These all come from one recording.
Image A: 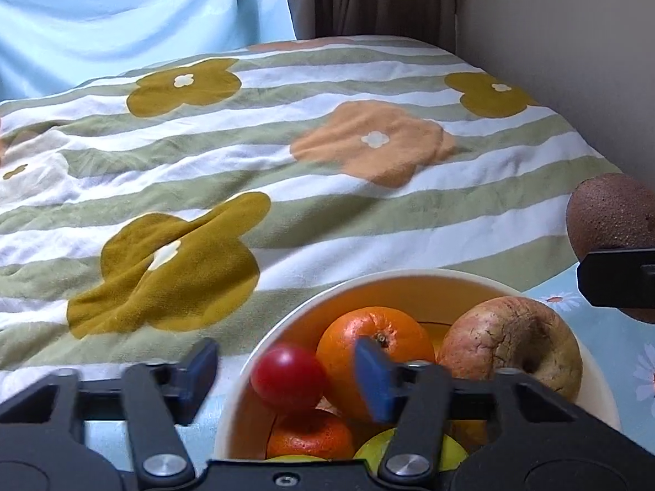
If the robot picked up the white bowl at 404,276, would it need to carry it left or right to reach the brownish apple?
right

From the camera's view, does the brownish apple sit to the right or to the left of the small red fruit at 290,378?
right

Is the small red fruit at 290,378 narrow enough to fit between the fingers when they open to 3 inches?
yes

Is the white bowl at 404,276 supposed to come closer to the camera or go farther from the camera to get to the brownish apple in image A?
closer

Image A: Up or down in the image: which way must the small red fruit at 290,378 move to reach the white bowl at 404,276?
up

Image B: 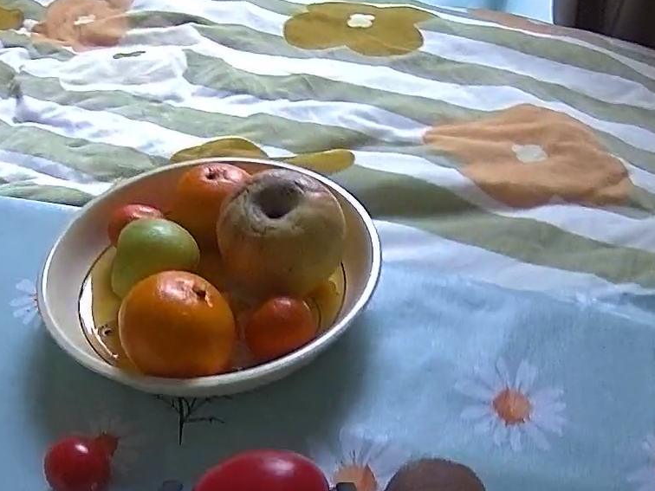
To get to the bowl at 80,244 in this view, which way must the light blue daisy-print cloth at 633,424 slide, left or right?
left

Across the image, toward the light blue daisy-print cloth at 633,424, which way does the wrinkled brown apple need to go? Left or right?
right

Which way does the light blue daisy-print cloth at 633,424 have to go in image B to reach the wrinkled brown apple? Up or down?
up

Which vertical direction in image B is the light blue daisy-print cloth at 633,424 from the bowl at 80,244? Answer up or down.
down

